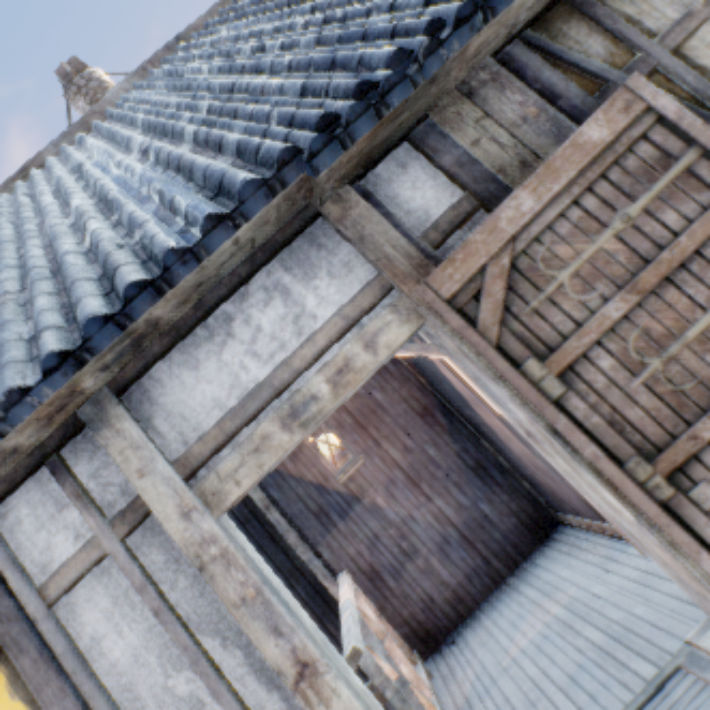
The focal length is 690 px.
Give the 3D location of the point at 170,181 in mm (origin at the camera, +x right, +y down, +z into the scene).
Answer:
(-894, -841, 3118)

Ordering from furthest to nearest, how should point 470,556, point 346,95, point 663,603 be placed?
point 470,556 > point 663,603 > point 346,95

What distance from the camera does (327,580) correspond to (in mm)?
7949

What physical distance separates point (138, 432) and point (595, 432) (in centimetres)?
178

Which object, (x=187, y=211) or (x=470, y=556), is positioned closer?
(x=187, y=211)

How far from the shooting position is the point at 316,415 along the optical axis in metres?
2.92

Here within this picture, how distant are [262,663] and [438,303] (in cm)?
155

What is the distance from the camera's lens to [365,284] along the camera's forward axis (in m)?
3.00

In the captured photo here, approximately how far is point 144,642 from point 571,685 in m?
3.39

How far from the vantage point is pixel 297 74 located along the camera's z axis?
10.4 feet

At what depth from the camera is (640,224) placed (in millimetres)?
2762

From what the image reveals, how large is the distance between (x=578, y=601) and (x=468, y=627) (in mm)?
1829

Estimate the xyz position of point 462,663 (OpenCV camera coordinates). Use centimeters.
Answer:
(88, 273, 702)

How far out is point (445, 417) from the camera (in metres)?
8.27

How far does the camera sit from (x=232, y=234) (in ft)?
8.12

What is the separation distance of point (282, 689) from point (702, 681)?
8.37 feet

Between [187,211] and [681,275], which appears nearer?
[187,211]

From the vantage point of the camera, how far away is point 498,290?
285 centimetres

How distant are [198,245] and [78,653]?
1681 millimetres

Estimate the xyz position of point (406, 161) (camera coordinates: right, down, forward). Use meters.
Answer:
(0.22, -0.90, 3.12)

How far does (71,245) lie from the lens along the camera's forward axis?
10.5ft

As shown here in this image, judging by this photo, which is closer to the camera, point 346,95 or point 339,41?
point 346,95

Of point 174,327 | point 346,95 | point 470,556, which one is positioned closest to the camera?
point 346,95
